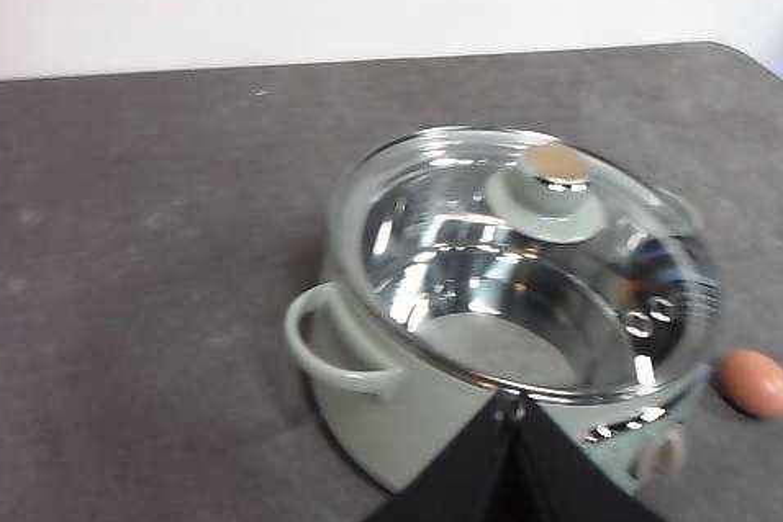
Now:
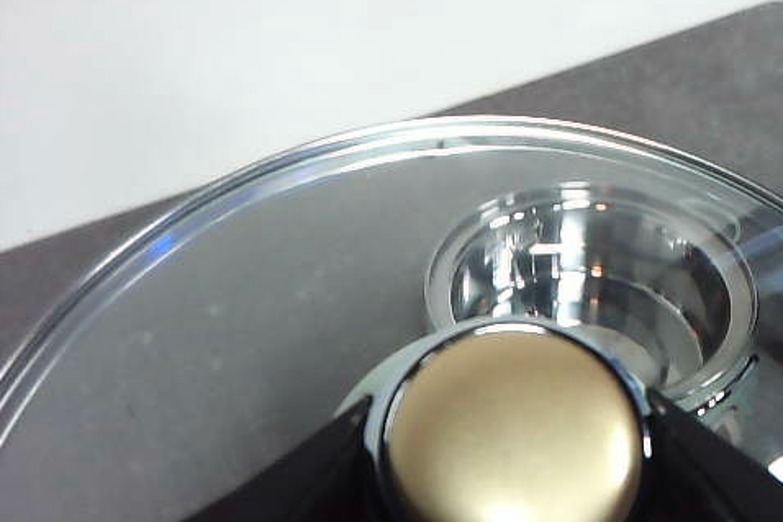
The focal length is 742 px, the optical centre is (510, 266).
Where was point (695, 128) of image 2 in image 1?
[629, 140]
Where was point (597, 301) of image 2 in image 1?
[524, 288]
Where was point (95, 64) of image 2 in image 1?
out of view
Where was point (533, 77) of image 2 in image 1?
[466, 53]
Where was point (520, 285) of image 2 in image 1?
[444, 249]
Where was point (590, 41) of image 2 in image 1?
[532, 31]
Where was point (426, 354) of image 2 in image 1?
moved
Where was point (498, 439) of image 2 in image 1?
moved
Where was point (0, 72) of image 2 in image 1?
out of view
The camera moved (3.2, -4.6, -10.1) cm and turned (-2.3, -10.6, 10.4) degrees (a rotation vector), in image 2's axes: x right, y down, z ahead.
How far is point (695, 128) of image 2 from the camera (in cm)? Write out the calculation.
Match in image 1: (629, 140)
Lens distortion: small
With the camera's turn undone = (629, 140) rotated by (2.3, 10.6, -10.4) degrees = (747, 69)
Parallax in y = 69 - 128 = -59 px
Pixels from centre = 69 - 266 = -197 px
Depth = (focal length * move down - pixels from centre * move ahead) / parallax = (742 * (-4.6) - (-197) * (-10.1)) / (-59) = (-3413.2 - 1989.7) / (-59) = -5402.9 / (-59) = 91.6 cm
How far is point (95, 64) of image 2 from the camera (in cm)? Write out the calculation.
Match in image 1: out of view, so can't triangulate
Depth: about 71.0 cm
